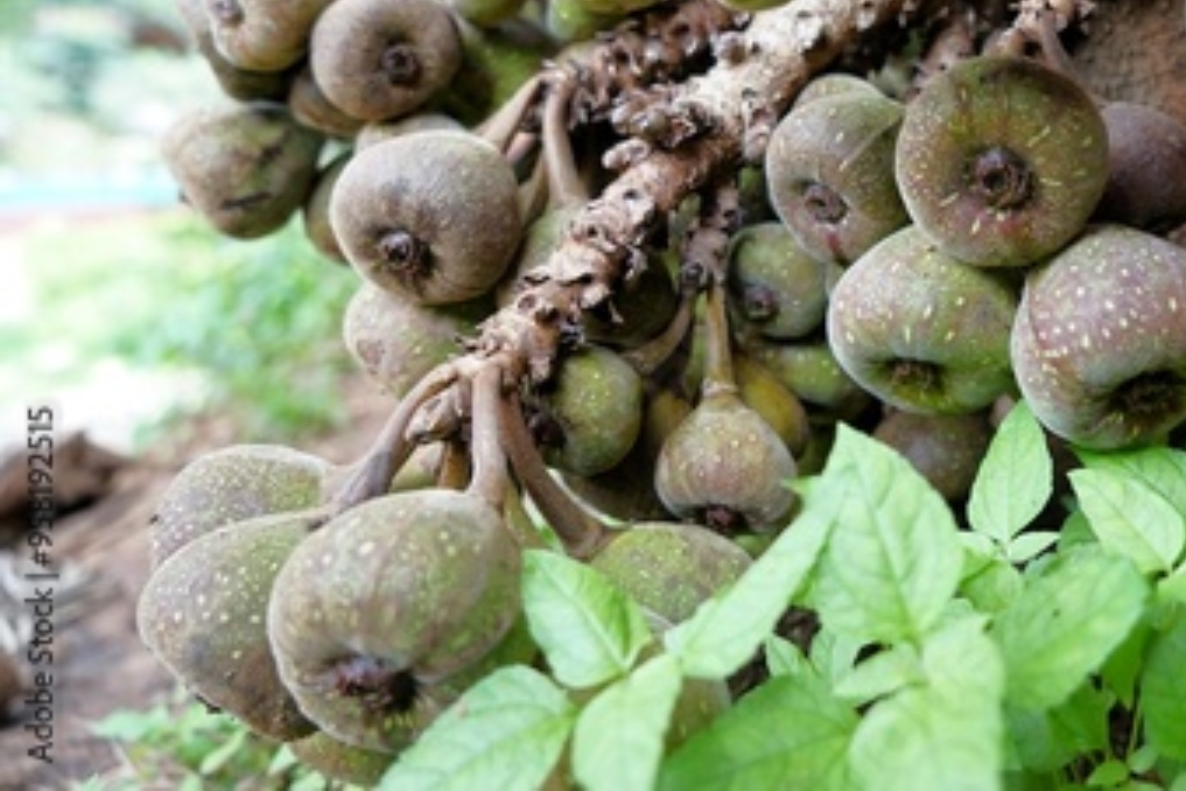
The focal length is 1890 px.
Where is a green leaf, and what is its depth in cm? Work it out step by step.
Position in the image: (883, 544)
Edges: (865, 435), (893, 642)
Span in pixels = √((893 − 865)² + (642 − 435)²) = 209 px
True span ≈ 3.3 cm
Distance from the camera = focal length × true span / span in pixels = 1890 × 3.3 / 209 = 29.8 cm
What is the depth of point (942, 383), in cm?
38.6
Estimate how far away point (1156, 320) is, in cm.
34.2
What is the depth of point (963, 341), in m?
0.368
